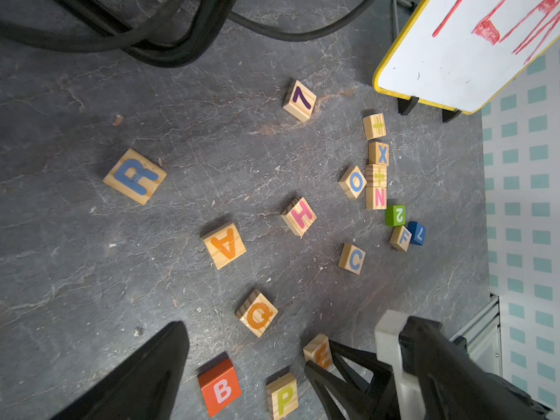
Vertically, in the tool's frame, how far is it from the tool tip's line to the block at (135,177) in centimetres?
Up 2.6 centimeters
Tell me whether the jaws would still fall short of the block at (135,177) once pushed 4.5 centimeters along their axis.
Yes
Determine the left-right offset of the block at (135,177) from the fingertips. Use centimetres.
Left 12.2 centimeters
